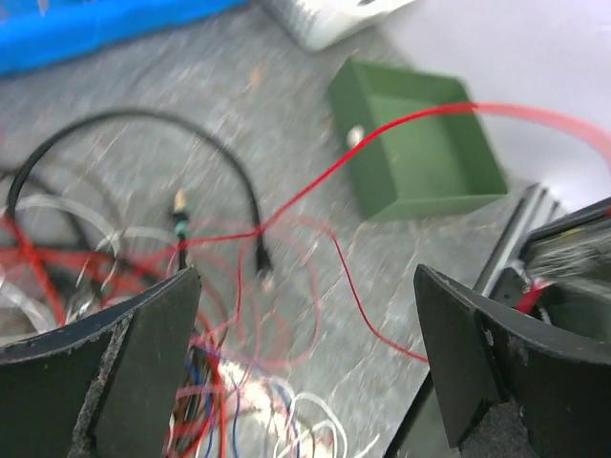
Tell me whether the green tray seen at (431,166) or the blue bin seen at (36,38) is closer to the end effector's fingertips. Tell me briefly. Pretty sure it's the blue bin.
